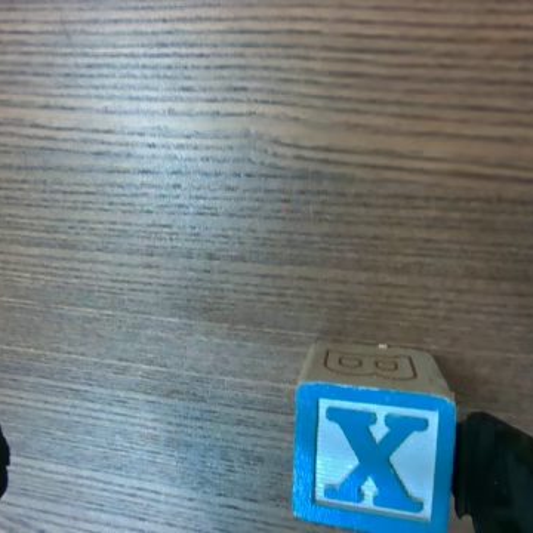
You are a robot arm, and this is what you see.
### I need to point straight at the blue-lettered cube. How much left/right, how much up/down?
Needs 3cm to the right and 1cm up to point at the blue-lettered cube.

